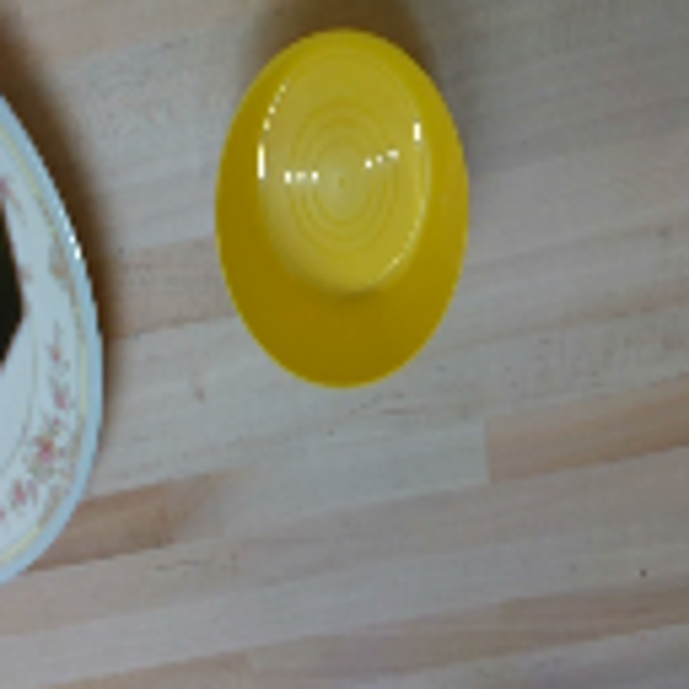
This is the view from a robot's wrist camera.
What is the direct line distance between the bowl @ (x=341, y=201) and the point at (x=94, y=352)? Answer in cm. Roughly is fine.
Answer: 15
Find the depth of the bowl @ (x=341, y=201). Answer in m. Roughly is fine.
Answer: 0.35
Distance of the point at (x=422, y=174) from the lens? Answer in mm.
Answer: 348
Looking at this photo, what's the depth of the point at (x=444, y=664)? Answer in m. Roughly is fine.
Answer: 0.45
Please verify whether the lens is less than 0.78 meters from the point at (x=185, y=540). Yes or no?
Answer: Yes
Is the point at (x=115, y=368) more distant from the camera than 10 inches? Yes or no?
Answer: Yes
